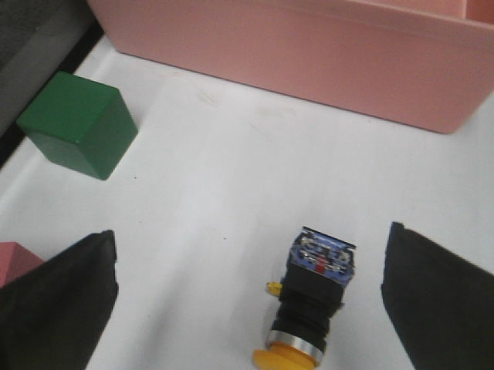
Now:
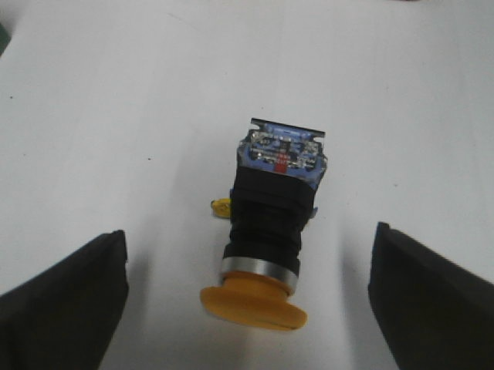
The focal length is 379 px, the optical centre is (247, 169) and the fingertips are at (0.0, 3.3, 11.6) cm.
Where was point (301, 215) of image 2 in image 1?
[331, 307]
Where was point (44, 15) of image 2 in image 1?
[162, 116]
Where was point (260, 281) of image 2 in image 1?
[296, 353]
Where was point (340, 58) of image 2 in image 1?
[378, 177]
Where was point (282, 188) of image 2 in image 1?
[319, 285]
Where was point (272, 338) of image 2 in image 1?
out of view
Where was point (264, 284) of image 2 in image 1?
[298, 356]
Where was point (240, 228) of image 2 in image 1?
[286, 309]
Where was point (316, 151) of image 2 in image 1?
[348, 260]
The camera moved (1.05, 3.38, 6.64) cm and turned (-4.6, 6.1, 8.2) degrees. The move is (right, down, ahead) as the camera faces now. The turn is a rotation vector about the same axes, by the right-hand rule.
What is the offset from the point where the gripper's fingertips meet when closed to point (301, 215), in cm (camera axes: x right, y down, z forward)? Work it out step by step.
Match in image 1: (331, 307)
Lens distortion: small
With the camera's turn undone = (331, 307) rotated by (4.6, -6.1, -8.2) degrees = (304, 261)
Disparity in y = 261 - 215 = 46 px
Pixels from centre = 261 - 169 = 92 px
Depth = (focal length * move down - pixels from centre * move ahead) / disparity = (379 * 3.38 - 92 * 6.64) / 46 = (1281.02 - 610.88) / 46 = 670.14 / 46 = 14.6 cm
Right of the camera = (x - centre x) * depth / focal length = (301 - 247) * 14.6 / 379 = 2.1 cm
Down from the camera = (y - centre y) * depth / focal length = (215 - 169) * 14.6 / 379 = 1.8 cm
Offset = (right, down, depth) - fingertips = (2.1, 1.8, 14.6) - (0.0, 3.3, 11.6) = (2.1, -1.5, 3.0) cm
Would the fingertips close on that exact spot? no
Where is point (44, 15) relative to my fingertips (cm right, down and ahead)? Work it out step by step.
Match in image 1: (162, 116)
Lens distortion: small
With the camera's turn undone = (162, 116) rotated by (4.6, -6.1, -8.2) degrees = (108, 99)
Disparity in y = 99 - 15 = 84 px
Pixels from centre = 99 - 169 = -70 px
Depth = (focal length * move down - pixels from centre * move ahead) / disparity = (379 * 3.38 - (-70) * 6.64) / 84 = (1281.02 - (-464.8)) / 84 = 1745.82 / 84 = 20.8 cm
Right of the camera ~ -11.0 cm
Down from the camera ~ -8.3 cm
Offset = (right, down, depth) - fingertips = (-11.0, -8.3, 20.8) - (0.0, 3.3, 11.6) = (-11.0, -11.6, 9.2) cm
Would the fingertips close on that exact spot? no
